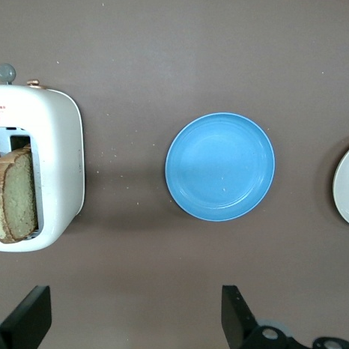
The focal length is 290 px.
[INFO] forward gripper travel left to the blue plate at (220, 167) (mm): 382
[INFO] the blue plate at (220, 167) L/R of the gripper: right
